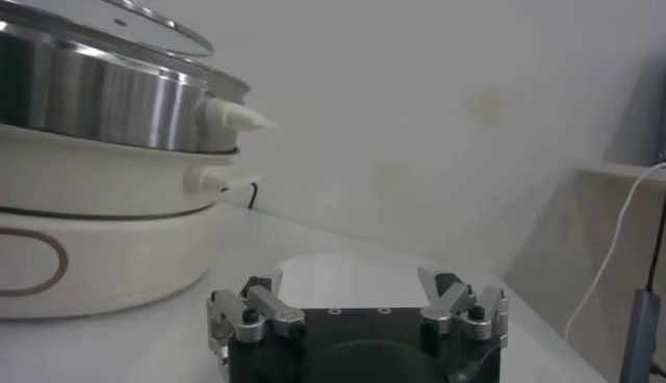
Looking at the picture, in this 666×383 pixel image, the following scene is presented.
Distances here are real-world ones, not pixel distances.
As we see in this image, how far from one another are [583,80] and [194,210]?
0.726 meters

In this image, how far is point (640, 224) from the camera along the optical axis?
0.653 m

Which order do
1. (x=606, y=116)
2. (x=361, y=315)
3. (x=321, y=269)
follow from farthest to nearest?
(x=606, y=116) → (x=321, y=269) → (x=361, y=315)

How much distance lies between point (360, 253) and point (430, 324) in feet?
1.538

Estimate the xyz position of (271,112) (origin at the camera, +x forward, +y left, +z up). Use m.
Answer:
(0.692, 0.130, 0.171)

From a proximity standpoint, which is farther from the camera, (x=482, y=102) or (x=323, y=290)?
(x=482, y=102)

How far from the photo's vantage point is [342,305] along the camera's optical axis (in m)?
0.402

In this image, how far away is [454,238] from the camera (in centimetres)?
70.7

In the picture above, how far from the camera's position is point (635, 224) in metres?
0.658

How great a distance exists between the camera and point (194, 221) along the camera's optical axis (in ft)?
1.044

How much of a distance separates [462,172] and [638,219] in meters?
0.343

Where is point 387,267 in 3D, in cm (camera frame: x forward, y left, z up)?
(57.0, -8.6, -11.6)

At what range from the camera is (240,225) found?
0.606 meters

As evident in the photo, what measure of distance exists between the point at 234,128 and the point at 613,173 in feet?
1.988

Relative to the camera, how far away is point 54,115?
22.3 cm

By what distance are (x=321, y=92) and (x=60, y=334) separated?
21.90 inches

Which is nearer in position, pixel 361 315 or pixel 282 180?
pixel 361 315

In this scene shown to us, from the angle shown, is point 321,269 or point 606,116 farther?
point 606,116

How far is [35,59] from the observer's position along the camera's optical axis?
21.4cm

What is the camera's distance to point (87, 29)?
0.731ft

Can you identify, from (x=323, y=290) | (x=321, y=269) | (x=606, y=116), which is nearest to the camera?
(x=323, y=290)

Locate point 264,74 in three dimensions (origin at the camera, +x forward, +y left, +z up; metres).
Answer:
(0.680, 0.141, 0.245)

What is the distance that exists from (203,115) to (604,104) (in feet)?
2.400
